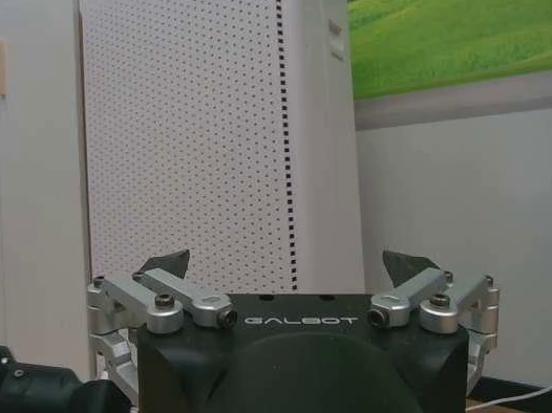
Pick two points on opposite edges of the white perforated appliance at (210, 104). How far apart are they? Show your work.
True size ≈ 59.0 cm
Opposite edges: (86, 111), (351, 98)
Size in the image = √((351 − 86)² + (111 − 98)²) = 265 px
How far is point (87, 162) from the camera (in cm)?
93.3
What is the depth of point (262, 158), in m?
0.688
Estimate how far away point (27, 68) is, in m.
1.107
